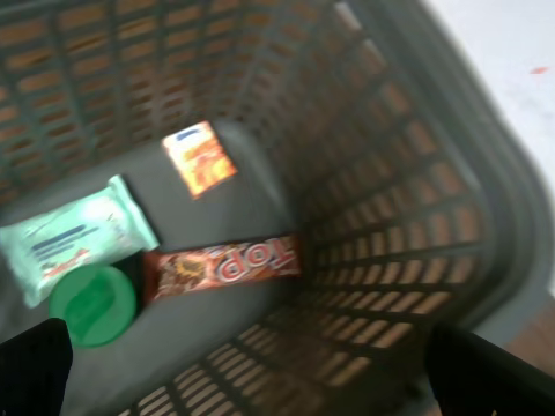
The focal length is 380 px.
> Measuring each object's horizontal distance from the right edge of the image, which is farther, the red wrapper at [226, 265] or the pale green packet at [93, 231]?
the pale green packet
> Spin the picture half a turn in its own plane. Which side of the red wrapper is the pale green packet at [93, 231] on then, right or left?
right
